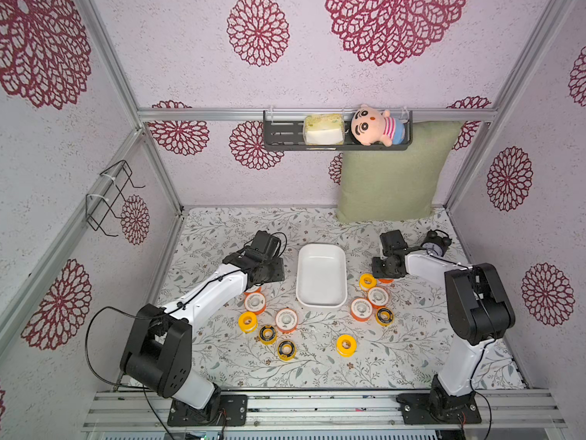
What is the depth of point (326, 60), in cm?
84.8
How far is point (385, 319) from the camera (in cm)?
90.7
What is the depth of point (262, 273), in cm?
67.9
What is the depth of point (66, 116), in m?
0.69
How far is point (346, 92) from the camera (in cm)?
92.4
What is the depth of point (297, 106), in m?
0.95
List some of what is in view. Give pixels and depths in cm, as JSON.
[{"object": "green white tissue pack", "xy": [319, 130], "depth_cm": 92.2}, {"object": "cartoon boy plush doll", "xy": [370, 126], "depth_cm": 85.8}, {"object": "green linen pillow", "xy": [375, 184], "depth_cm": 103.2}]
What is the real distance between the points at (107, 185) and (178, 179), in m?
0.40
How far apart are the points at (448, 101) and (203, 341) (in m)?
1.11
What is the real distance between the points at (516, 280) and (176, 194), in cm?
129.8
